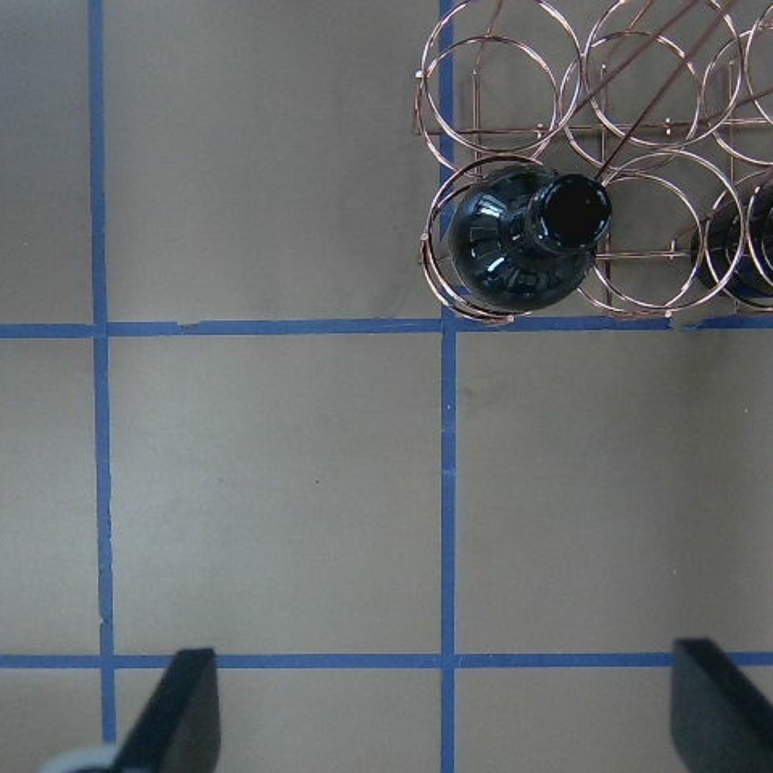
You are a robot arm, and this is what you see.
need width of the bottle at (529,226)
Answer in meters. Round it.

0.07m.

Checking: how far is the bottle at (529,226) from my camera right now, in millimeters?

281mm.

